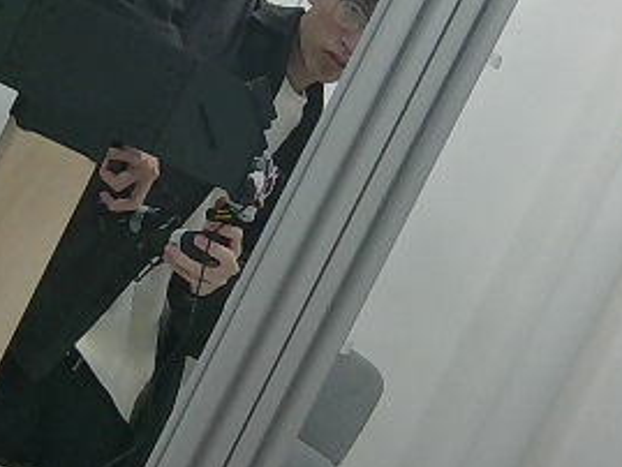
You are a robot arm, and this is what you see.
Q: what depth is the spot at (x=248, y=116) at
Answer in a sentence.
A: The range from the camera to the spot at (x=248, y=116) is 120.3 centimeters.
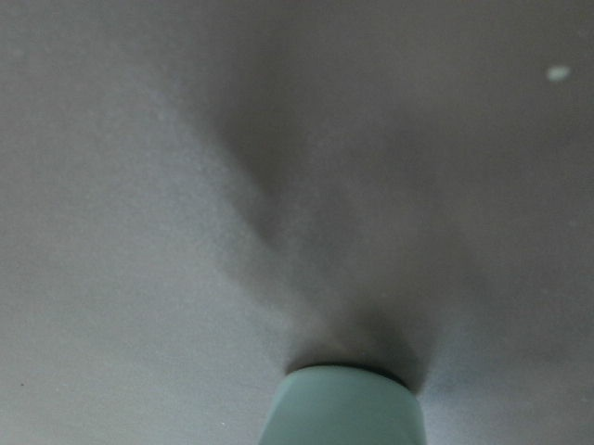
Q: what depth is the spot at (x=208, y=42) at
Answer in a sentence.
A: The range from the camera to the spot at (x=208, y=42) is 7.2 centimeters.
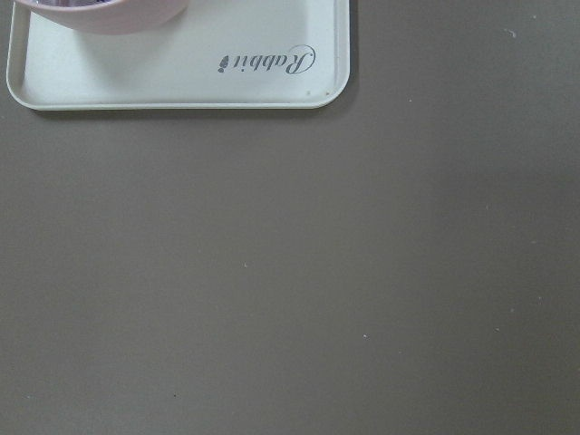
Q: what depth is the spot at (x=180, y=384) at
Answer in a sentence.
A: The range from the camera to the spot at (x=180, y=384) is 35.2 centimeters.
